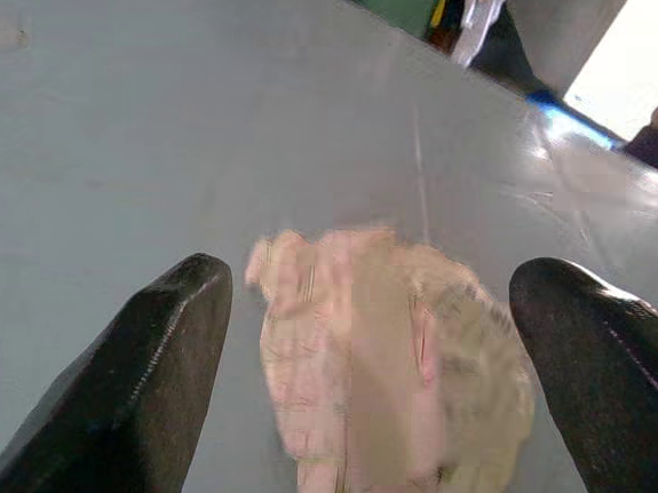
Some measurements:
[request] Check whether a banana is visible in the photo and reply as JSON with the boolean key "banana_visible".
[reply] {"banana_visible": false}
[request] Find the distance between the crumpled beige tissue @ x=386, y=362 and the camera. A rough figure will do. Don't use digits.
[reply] six inches
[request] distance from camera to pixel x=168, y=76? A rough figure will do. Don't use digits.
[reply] eleven inches
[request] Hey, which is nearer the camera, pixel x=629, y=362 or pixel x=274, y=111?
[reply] pixel x=629, y=362
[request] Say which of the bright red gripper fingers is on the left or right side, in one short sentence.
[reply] The gripper fingers are black rather than bright red, with one on each side.
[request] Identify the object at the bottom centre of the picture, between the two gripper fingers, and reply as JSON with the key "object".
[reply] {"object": "crumpled pinkish-beige item that looks like cloth or tissue"}
